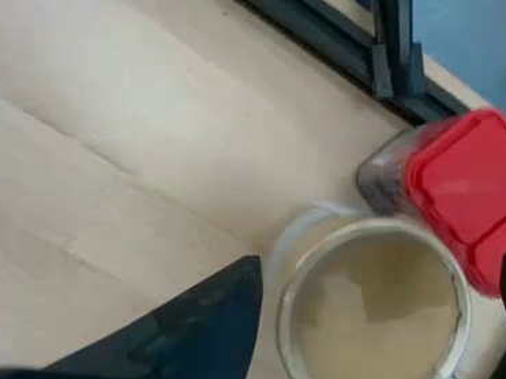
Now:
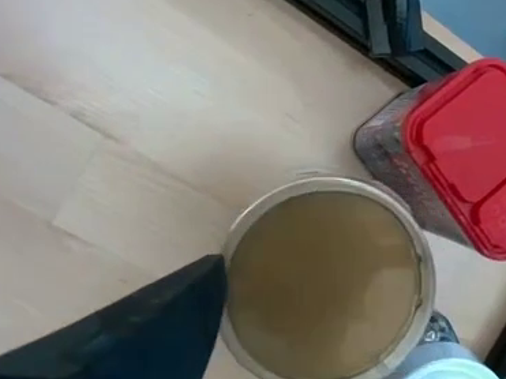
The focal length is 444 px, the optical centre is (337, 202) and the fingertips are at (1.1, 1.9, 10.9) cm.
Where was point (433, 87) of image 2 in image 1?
[433, 131]
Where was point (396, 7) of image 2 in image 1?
[399, 53]
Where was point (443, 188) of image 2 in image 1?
[442, 229]
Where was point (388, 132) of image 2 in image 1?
[389, 173]
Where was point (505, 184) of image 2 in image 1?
[500, 226]
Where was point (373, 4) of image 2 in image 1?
[378, 51]
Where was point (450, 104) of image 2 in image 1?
[449, 150]
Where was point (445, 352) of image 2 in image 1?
out of view
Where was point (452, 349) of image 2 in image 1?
out of view
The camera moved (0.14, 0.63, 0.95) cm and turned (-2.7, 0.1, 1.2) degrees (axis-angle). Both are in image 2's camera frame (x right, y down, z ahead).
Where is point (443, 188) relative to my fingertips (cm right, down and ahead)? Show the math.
Same point in image 1: (442, 229)
Lens distortion: small
With the camera's turn undone = (442, 229) rotated by (2.7, -0.1, -1.2) degrees = (441, 206)
Parallax in y = 206 − 188 = 18 px
Pixels from centre = 206 − 202 = 4 px
Depth = (focal length × move down − pixels from centre × move ahead) ÷ parallax = (444 × 0.63 − 4 × 0.95) ÷ 18 = (279.72 − 3.8) ÷ 18 = 275.92 ÷ 18 = 15.3 cm
Right of the camera = (x − centre x) × depth ÷ focal length = (443 − 337) × 15.3 ÷ 444 = 3.7 cm
Down from the camera = (y − centre y) × depth ÷ focal length = (188 − 202) × 15.3 ÷ 444 = -0.5 cm
From the fingertips = (right, down, depth) − fingertips = (3.7, -0.5, 15.3) − (1.1, 1.9, 10.9) = (2.6, -2.4, 4.4) cm
Between the fingers? no
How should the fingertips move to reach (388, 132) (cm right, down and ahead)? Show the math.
Same point in image 1: (389, 173)
Lens distortion: small
With the camera's turn undone = (389, 173) rotated by (2.7, -0.1, -1.2) degrees = (388, 151)
Parallax in y = 151 − 132 = 19 px
Pixels from centre = 151 − 202 = -51 px
Depth = (focal length × move down − pixels from centre × move ahead) ÷ parallax = (444 × 0.63 − (-51) × 0.95) ÷ 19 = (279.72 − (-48.45)) ÷ 19 = 328.17 ÷ 19 = 17.3 cm
Right of the camera = (x − centre x) × depth ÷ focal length = (388 − 337) × 17.3 ÷ 444 = 2.0 cm
Down from the camera = (y − centre y) × depth ÷ focal length = (132 − 202) × 17.3 ÷ 444 = -2.7 cm
From the fingertips = (right, down, depth) − fingertips = (2.0, -2.7, 17.3) − (1.1, 1.9, 10.9) = (0.9, -4.6, 6.4) cm
Between the fingers? no
